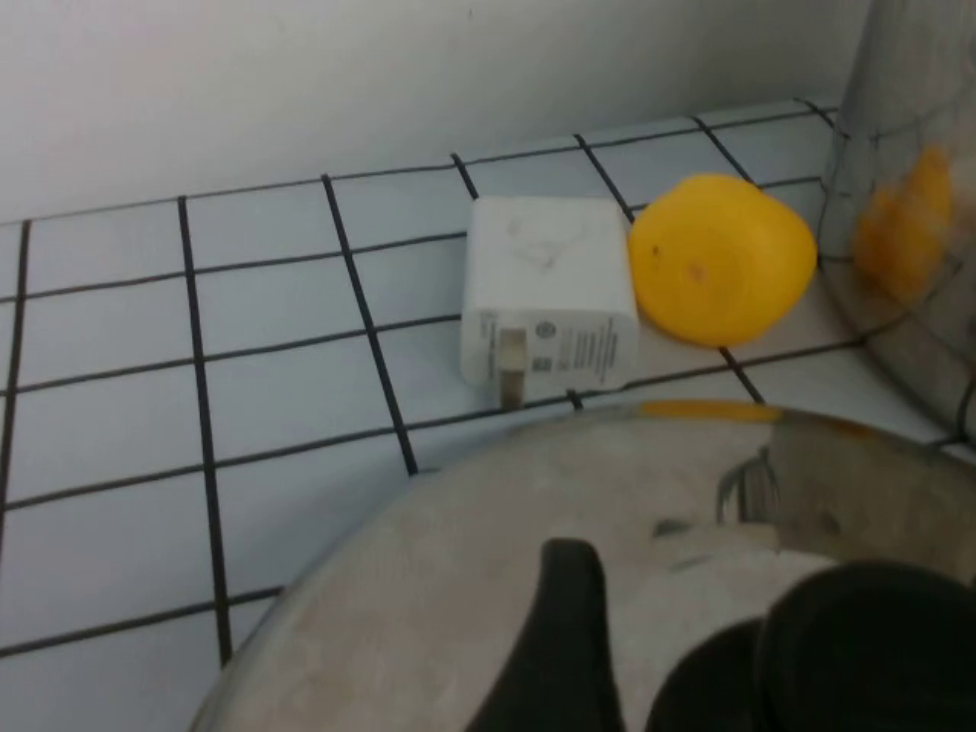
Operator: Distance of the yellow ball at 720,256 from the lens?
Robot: The depth is 0.294 meters.
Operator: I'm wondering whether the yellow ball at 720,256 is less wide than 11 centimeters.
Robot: yes
